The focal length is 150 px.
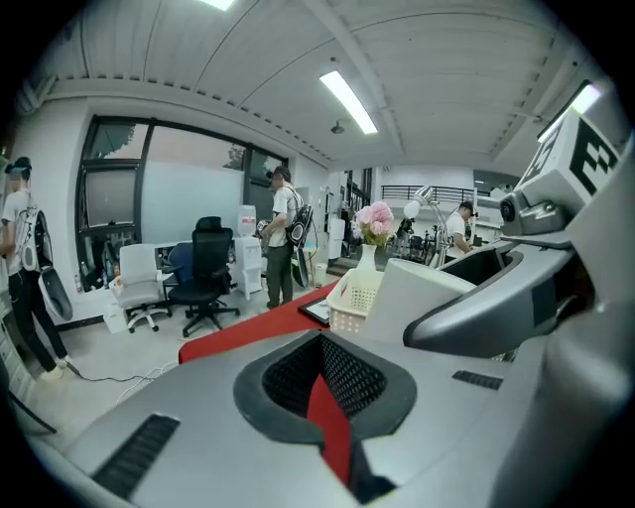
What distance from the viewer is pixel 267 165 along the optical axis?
8.796 ft

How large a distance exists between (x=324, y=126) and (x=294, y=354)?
10.383ft

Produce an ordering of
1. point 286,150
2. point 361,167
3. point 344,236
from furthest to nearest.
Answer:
1. point 344,236
2. point 361,167
3. point 286,150

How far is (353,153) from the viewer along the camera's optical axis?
3.067 metres

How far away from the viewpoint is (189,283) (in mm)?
1271

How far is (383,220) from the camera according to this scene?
1.567 feet

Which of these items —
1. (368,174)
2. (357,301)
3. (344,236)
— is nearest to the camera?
(357,301)

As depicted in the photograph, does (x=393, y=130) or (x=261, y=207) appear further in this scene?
(x=261, y=207)

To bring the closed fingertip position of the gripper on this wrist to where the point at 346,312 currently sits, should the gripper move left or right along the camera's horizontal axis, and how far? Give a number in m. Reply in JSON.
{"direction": "right", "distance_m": 0.033}

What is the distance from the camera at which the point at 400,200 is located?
6.130 metres

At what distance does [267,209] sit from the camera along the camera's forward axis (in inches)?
113.37

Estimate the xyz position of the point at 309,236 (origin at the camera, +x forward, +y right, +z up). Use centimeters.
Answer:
(296.8, -17.2, 37.5)

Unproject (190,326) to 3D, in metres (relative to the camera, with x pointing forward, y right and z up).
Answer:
(1.130, -1.255, -0.705)

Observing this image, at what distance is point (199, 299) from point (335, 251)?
3.191 m

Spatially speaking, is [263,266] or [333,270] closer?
[263,266]

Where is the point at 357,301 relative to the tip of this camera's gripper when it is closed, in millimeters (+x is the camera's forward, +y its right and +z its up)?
(331, 114, -87)

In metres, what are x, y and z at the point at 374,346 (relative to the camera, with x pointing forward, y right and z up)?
(0.078, 0.034, -0.054)

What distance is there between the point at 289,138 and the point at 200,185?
1.839 meters

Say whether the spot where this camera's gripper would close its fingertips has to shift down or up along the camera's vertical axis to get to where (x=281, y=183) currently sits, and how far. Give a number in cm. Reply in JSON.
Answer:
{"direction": "up", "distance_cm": 79.6}

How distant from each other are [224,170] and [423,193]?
2.822 metres

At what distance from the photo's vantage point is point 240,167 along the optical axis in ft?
7.531

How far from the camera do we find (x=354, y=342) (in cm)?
8.5

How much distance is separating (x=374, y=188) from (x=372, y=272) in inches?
278.08

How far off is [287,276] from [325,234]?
1958 millimetres

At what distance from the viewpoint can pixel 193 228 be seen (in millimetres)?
1895

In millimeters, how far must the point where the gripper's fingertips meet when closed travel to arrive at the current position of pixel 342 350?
30

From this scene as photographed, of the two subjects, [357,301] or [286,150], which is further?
[286,150]
